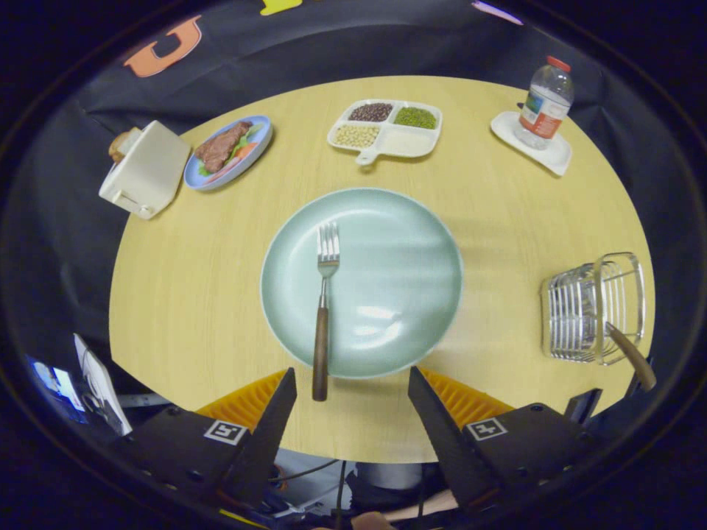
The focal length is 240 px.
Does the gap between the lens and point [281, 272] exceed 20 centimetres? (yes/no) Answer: yes
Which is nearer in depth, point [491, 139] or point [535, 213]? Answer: point [535, 213]
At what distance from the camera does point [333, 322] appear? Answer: 23.7 centimetres
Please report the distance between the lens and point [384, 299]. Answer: 23.5 centimetres
